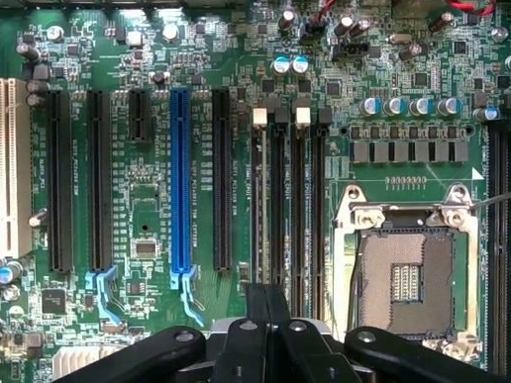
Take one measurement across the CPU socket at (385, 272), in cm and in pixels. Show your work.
Actual size ≈ 7.7 cm
Edge pixels: (332, 273), (477, 272)
Size in pixels = √((477 - 332)² + (273 - 272)²) = 145 px
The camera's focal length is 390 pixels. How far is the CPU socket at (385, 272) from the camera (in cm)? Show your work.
Depth = focal length · actual size / size in pixels = 390 · 7.7 / 145 = 20.7 cm
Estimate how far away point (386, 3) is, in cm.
19.7
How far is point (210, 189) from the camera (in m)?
0.201
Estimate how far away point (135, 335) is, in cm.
20.1
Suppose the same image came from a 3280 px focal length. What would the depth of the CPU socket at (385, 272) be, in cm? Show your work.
Depth = focal length · actual size / size in pixels = 3280 · 7.7 / 145 = 174.2 cm
